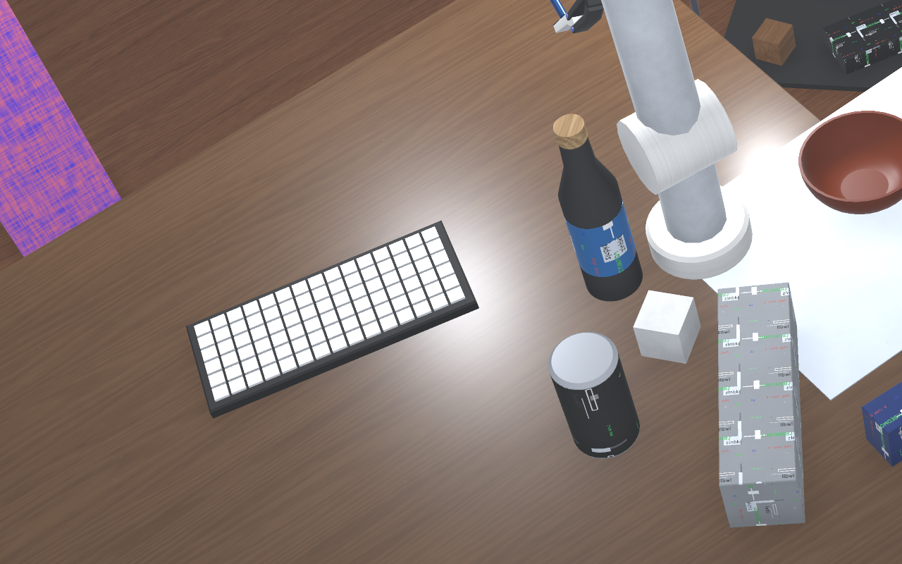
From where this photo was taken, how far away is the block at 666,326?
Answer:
1.81m
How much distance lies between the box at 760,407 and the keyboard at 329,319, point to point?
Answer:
0.50m
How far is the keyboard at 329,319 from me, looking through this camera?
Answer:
1.97m
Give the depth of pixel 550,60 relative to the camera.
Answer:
2.16m
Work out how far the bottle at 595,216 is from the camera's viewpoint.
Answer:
1.81m
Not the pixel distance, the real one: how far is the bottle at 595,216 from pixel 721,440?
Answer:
0.27m
